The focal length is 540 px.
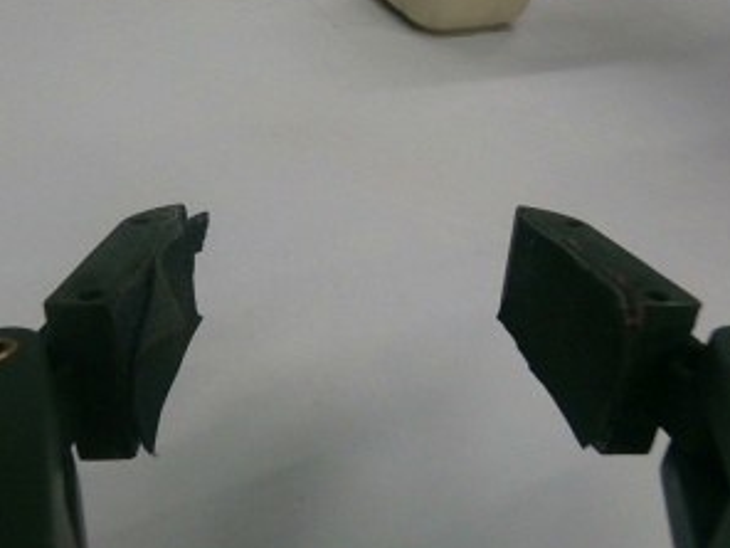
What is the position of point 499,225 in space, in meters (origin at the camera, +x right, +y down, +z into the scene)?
(0.050, -0.018, 0.204)

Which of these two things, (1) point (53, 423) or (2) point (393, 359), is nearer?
(1) point (53, 423)

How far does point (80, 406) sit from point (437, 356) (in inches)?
4.12

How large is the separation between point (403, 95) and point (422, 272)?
0.117 m

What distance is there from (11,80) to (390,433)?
219mm

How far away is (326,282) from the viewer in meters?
0.171

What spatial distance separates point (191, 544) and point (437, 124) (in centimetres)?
19.7

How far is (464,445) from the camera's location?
14.1 centimetres

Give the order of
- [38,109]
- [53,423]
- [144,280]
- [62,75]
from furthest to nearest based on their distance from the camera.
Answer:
[62,75] → [38,109] → [144,280] → [53,423]

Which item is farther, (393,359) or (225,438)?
(393,359)

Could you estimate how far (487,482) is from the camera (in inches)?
5.30

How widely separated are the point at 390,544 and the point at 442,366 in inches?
2.05

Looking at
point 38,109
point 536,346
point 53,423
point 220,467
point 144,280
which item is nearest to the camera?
point 53,423

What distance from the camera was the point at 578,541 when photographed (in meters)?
0.129

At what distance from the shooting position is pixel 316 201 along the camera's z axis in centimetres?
19.7

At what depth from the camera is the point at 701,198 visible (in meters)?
0.238

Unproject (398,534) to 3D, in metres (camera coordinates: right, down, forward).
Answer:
(0.007, 0.060, 0.122)

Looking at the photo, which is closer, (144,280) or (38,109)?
(144,280)

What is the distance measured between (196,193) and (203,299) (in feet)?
0.163

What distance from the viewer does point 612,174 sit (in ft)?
0.789

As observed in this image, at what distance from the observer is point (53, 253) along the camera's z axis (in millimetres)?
160

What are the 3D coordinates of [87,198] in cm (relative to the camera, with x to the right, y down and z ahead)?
(-9.6, -2.6, 17.9)

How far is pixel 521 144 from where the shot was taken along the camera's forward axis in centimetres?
24.6
